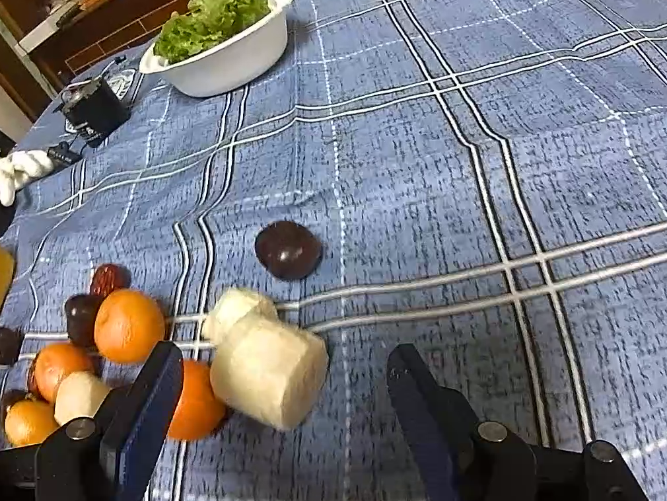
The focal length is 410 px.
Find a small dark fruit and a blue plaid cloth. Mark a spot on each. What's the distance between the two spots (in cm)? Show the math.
Small dark fruit: at (287, 248), depth ≈ 17.4 cm
Blue plaid cloth: at (526, 161), depth ≈ 16.4 cm
Offset in the image plane ≈ 12.0 cm
Depth offset = 17.4 − 16.4 = 1.0 cm
Total distance = √(offset in the image plane² + depth offset²) = √(12.0² + 1.0²) = 12.0 cm
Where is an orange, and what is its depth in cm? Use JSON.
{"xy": [129, 322], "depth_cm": 17.2}
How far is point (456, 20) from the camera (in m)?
0.268
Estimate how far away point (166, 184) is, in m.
0.281
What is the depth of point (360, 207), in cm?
19.3
